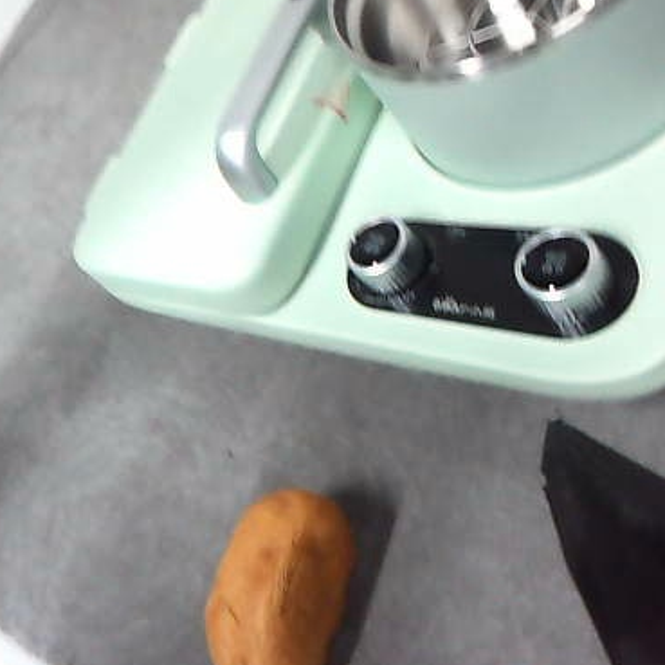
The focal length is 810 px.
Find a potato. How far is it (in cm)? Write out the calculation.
Location: (276, 602)
Endpoints: (215, 575), (341, 612)
Apparent size = sqrt((341 - 215)^2 + (612 - 575)^2) = 131 px
True size: about 5.9 cm
Depth = focal length * true size / apparent size = 810 * 5.9 / 131 = 36.5 cm
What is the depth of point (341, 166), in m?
0.439
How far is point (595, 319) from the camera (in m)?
0.322
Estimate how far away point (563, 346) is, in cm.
32.7
